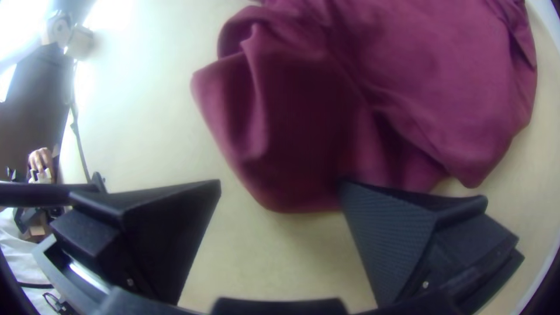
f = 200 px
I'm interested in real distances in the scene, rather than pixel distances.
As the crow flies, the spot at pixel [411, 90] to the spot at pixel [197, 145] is 16 cm.
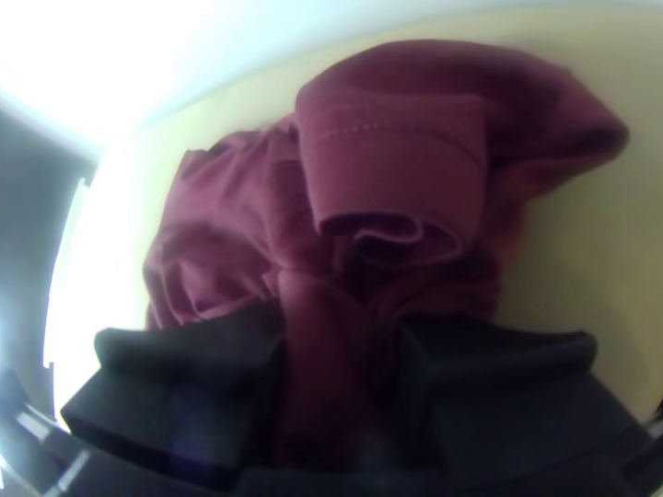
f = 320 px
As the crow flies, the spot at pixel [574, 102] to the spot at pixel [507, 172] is 4 cm.
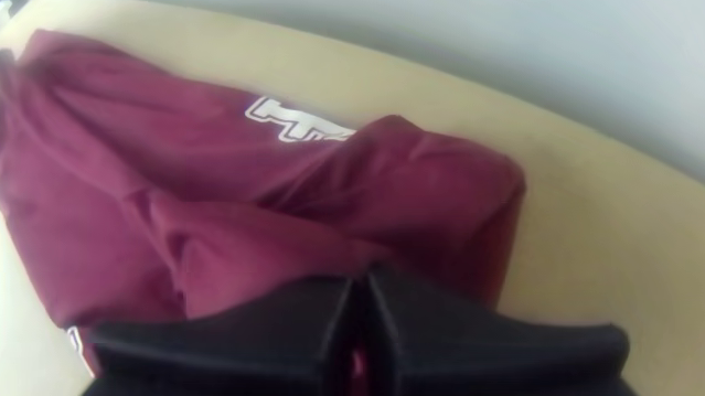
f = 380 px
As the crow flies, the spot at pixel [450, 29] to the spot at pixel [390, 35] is 8 cm.
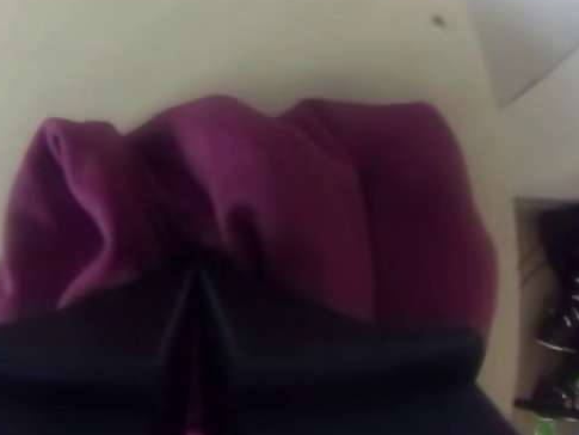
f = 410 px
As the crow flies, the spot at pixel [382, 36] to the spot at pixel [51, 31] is 12 cm.
